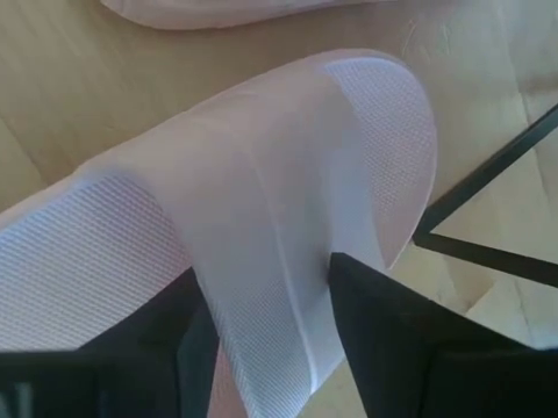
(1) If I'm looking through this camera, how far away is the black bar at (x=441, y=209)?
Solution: 19.7cm
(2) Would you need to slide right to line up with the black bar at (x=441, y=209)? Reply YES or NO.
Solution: YES
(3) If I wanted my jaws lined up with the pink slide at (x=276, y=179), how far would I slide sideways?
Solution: left 0.3cm
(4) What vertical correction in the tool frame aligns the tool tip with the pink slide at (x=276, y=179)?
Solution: up 2.6cm
